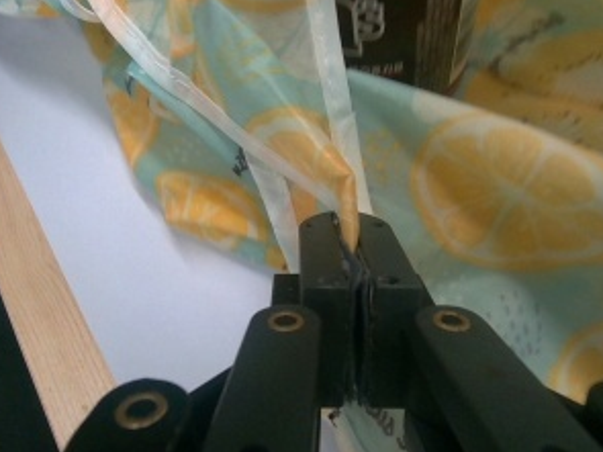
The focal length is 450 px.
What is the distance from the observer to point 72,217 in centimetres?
17.2

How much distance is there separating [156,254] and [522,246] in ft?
0.387

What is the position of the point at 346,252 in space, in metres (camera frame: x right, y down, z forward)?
(0.009, 0.005, 0.089)

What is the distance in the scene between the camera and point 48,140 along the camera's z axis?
0.633ft

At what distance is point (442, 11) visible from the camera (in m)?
0.120

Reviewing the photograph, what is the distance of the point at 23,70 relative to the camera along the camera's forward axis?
21.7 centimetres

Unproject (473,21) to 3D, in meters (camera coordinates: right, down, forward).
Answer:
(0.054, -0.064, 0.138)

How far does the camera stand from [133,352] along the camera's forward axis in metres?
0.144

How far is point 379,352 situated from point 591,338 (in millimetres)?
54

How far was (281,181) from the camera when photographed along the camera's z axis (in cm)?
11.7

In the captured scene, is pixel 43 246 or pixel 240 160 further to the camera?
pixel 43 246

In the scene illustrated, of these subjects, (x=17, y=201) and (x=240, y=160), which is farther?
(x=17, y=201)

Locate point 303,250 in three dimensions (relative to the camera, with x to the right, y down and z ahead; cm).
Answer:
(0.0, 0.5, 8.9)

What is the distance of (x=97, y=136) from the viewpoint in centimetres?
19.0

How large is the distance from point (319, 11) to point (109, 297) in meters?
0.114

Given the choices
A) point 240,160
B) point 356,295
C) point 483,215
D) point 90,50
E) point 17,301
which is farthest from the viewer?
point 90,50

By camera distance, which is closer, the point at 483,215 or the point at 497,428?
the point at 497,428

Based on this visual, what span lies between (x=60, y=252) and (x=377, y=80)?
12.9 cm

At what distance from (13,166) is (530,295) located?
0.706 feet

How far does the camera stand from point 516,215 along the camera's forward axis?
0.123 metres

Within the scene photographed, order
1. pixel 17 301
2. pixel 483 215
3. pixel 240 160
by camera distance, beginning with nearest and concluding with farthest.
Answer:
1. pixel 483 215
2. pixel 240 160
3. pixel 17 301

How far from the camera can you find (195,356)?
5.53 inches

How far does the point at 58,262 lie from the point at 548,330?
6.28 inches
